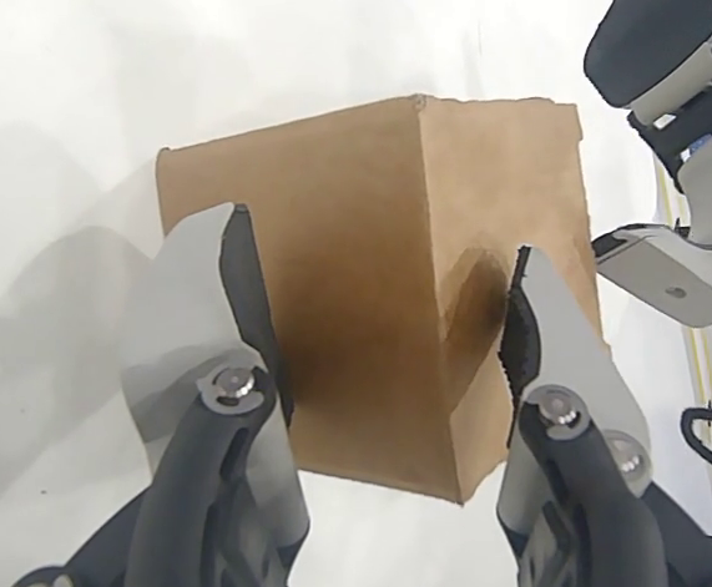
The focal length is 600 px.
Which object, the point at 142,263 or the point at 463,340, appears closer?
the point at 463,340

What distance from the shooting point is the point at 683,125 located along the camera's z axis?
0.23 metres

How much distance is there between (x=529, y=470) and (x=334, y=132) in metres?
0.07

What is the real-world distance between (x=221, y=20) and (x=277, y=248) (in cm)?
8.3

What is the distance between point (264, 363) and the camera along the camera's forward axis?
0.10 m

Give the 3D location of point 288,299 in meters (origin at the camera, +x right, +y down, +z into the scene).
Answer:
(-0.015, 0.001, 0.132)

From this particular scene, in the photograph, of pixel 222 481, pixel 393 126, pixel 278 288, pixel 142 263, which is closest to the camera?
pixel 222 481

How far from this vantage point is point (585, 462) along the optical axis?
0.267 feet

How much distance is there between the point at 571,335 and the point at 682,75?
17.3 centimetres

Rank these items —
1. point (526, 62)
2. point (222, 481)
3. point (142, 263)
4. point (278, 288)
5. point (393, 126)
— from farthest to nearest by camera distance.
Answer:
1. point (526, 62)
2. point (142, 263)
3. point (278, 288)
4. point (393, 126)
5. point (222, 481)

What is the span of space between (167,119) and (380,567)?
0.19 meters

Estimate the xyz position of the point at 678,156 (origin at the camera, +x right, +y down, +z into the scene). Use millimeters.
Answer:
(136, -58, 239)

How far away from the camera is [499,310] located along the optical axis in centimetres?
13.0

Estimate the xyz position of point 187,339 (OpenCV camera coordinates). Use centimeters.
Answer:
(-2.7, 0.7, 9.8)

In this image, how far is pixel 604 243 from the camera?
0.16 meters

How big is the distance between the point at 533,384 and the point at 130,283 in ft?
0.34

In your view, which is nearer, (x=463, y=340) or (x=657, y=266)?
(x=463, y=340)

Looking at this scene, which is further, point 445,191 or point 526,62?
point 526,62

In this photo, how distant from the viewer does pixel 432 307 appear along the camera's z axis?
0.11m

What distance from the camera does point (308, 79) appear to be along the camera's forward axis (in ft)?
0.66

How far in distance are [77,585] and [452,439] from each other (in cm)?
7.0

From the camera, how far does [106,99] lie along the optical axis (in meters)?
0.15

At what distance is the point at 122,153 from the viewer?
15.1 cm
